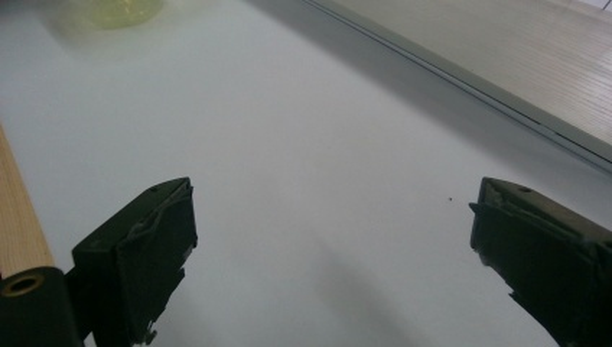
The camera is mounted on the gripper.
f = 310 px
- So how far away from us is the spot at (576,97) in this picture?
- 20.1 centimetres
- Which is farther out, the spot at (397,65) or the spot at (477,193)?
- The spot at (397,65)
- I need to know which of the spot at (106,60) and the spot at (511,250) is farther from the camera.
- The spot at (106,60)
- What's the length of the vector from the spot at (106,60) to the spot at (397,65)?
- 24.2 centimetres
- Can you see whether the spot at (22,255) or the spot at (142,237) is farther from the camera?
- The spot at (22,255)
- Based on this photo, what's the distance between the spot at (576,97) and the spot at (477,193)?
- 10.0 centimetres
